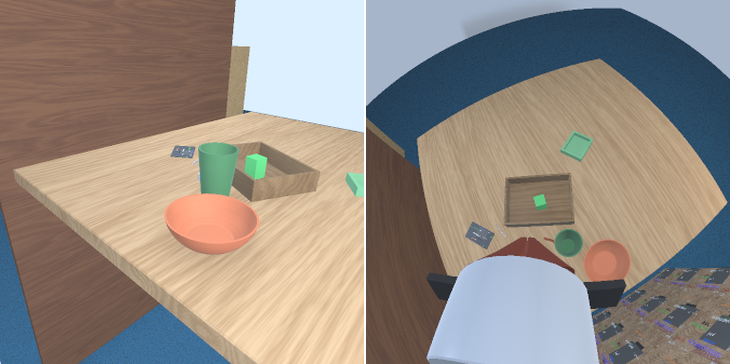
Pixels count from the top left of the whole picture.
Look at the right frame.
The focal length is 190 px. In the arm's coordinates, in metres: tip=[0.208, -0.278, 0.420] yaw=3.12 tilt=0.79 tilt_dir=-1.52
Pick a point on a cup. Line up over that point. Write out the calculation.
Cup: pixel (568, 242)
Going straight down, the gripper lands at: (553, 256)
Gap right in the image ≈ 0.041 m
Gap up in the image ≈ 0.039 m
Image right, in the arm's axes = (cos(yaw), sin(yaw)) = (cos(3.12), sin(3.12)) = (-1.000, 0.022)
Image up, in the arm's axes = (-sin(yaw), cos(yaw)) = (-0.022, -1.000)
Move = gap right × image right + gap up × image up = 0.041 × (-1.000, 0.022) + 0.039 × (-0.022, -1.000) = (-0.042, -0.038) m
New position = tip + move = (0.208, -0.278) + (-0.042, -0.038) = (0.166, -0.316) m
Length of the move = √((-0.042)² + (-0.038)²) = 0.057 m
Already lined up (within 0.02 m)? 0.057 ≥ 0.02, so no
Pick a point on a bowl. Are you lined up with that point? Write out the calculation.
Bowl: pixel (607, 260)
Going straight down, the gripper lands at: (553, 256)
Gap right in the image ≈ 0.147 m
Gap up in the image ≈ -0.017 m
Image right, in the arm's axes = (cos(yaw), sin(yaw)) = (cos(3.12), sin(3.12)) = (-1.000, 0.022)
Image up, in the arm's axes = (-sin(yaw), cos(yaw)) = (-0.022, -1.000)
Move = gap right × image right + gap up × image up = 0.147 × (-1.000, 0.022) + (-0.017) × (-0.022, -1.000) = (-0.147, 0.020) m
New position = tip + move = (0.208, -0.278) + (-0.147, 0.020) = (0.061, -0.258) m
Length of the move = √((-0.147)² + 0.020²) = 0.148 m
Lined up (within 0.02 m)? 0.148 ≥ 0.02, so no
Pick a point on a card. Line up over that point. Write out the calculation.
Card: pixel (480, 235)
Going straight down, the gripper lands at: (553, 256)
Gap right in the image ≈ -0.221 m
Gap up in the image ≈ 0.059 m
Image right, in the arm's axes = (cos(yaw), sin(yaw)) = (cos(3.12), sin(3.12)) = (-1.000, 0.022)
Image up, in the arm's axes = (-sin(yaw), cos(yaw)) = (-0.022, -1.000)
Move = gap right × image right + gap up × image up = -0.221 × (-1.000, 0.022) + 0.059 × (-0.022, -1.000) = (0.220, -0.064) m
New position = tip + move = (0.208, -0.278) + (0.220, -0.064) = (0.428, -0.342) m
Length of the move = √(0.220² + (-0.064)²) = 0.229 m
Already lined up (within 0.02 m)? 0.229 ≥ 0.02, so no
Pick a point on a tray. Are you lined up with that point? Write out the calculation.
Tray: pixel (525, 204)
Going straight down, the gripper lands at: (553, 256)
Gap right in the image ≈ -0.082 m
Gap up in the image ≈ 0.150 m
Image right, in the arm's axes = (cos(yaw), sin(yaw)) = (cos(3.12), sin(3.12)) = (-1.000, 0.022)
Image up, in the arm's axes = (-sin(yaw), cos(yaw)) = (-0.022, -1.000)
Move = gap right × image right + gap up × image up = -0.082 × (-1.000, 0.022) + 0.150 × (-0.022, -1.000) = (0.079, -0.152) m
New position = tip + move = (0.208, -0.278) + (0.079, -0.152) = (0.287, -0.430) m
Length of the move = √(0.079² + (-0.152)²) = 0.171 m
Lined up (within 0.02 m)? 0.171 ≥ 0.02, so no
